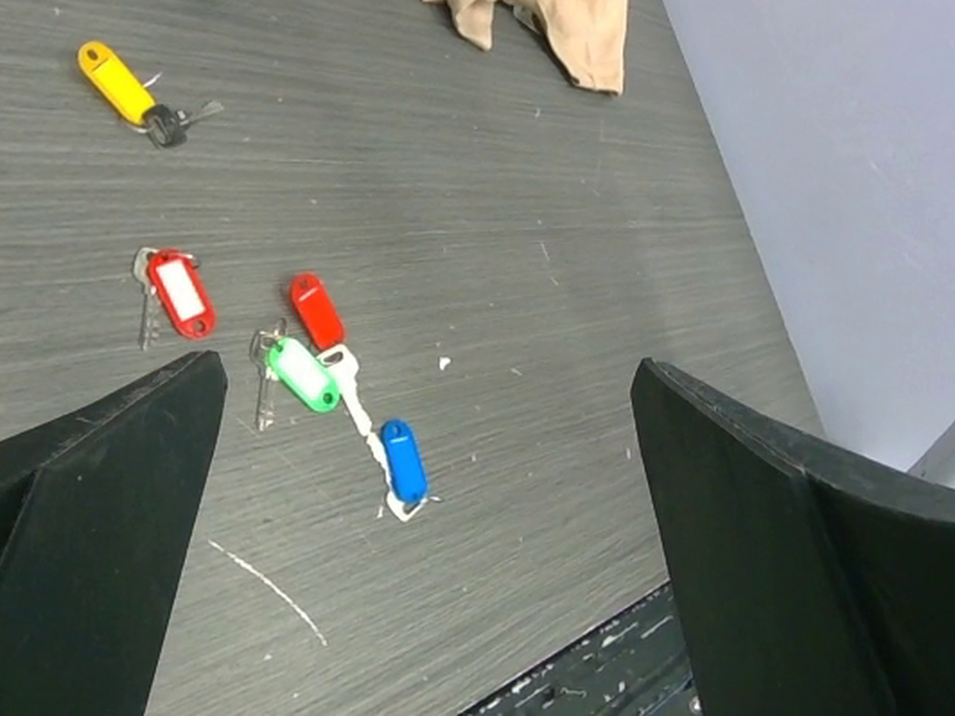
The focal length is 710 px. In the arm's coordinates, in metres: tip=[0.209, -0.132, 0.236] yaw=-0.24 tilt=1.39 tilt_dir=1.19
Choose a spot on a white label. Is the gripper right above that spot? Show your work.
White label: at (175, 277)
Where the gripper would land: (119, 506)
Offset right in the picture ~ 0.002 m
Offset up in the picture ~ 0.112 m
Picture right, in the arm's axes = (cos(yaw), sin(yaw)) = (cos(-0.24), sin(-0.24)) = (0.971, -0.238)
Picture up, in the arm's axes = (-sin(yaw), cos(yaw)) = (0.238, 0.971)
Move = offset right * picture right + offset up * picture up = 0.002 * (0.971, -0.238) + 0.112 * (0.238, 0.971) = (0.029, 0.108) m
Goal = tip + move = (0.209, -0.132) + (0.029, 0.108) = (0.238, -0.024) m
Length of the move = sqrt(0.029**2 + 0.108**2) = 0.112 m
Lined up (within 0.02 m)? 0.112 >= 0.02, so no
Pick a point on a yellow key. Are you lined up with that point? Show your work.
Yellow key: at (99, 61)
Where the gripper would land: (119, 506)
Offset right in the picture ~ -0.059 m
Offset up in the picture ~ 0.214 m
Picture right, in the arm's axes = (cos(yaw), sin(yaw)) = (cos(-0.24), sin(-0.24)) = (0.971, -0.238)
Picture up, in the arm's axes = (-sin(yaw), cos(yaw)) = (0.238, 0.971)
Move = offset right * picture right + offset up * picture up = -0.059 * (0.971, -0.238) + 0.214 * (0.238, 0.971) = (-0.006, 0.222) m
Goal = tip + move = (0.209, -0.132) + (-0.006, 0.222) = (0.203, 0.090) m
Length of the move = sqrt((-0.006)**2 + 0.222**2) = 0.222 m
Lined up (within 0.02 m)? 0.222 >= 0.02, so no
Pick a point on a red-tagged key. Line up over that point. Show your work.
Red-tagged key: at (311, 298)
Where the gripper would land: (119, 506)
Offset right in the picture ~ 0.077 m
Offset up in the picture ~ 0.121 m
Picture right, in the arm's axes = (cos(yaw), sin(yaw)) = (cos(-0.24), sin(-0.24)) = (0.971, -0.238)
Picture up, in the arm's axes = (-sin(yaw), cos(yaw)) = (0.238, 0.971)
Move = offset right * picture right + offset up * picture up = 0.077 * (0.971, -0.238) + 0.121 * (0.238, 0.971) = (0.104, 0.099) m
Goal = tip + move = (0.209, -0.132) + (0.104, 0.099) = (0.313, -0.033) m
Length of the move = sqrt(0.104**2 + 0.099**2) = 0.144 m
Lined up to begin with (within 0.02 m)? 0.144 >= 0.02, so no
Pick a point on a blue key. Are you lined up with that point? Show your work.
Blue key: at (406, 469)
Where the gripper would land: (119, 506)
Offset right in the picture ~ 0.151 m
Offset up in the picture ~ 0.037 m
Picture right, in the arm's axes = (cos(yaw), sin(yaw)) = (cos(-0.24), sin(-0.24)) = (0.971, -0.238)
Picture up, in the arm's axes = (-sin(yaw), cos(yaw)) = (0.238, 0.971)
Move = offset right * picture right + offset up * picture up = 0.151 * (0.971, -0.238) + 0.037 * (0.238, 0.971) = (0.155, 0.000) m
Goal = tip + move = (0.209, -0.132) + (0.155, 0.000) = (0.364, -0.132) m
Length of the move = sqrt(0.155**2 + 0.000**2) = 0.155 m
Lined up (within 0.02 m)? 0.155 >= 0.02, so no
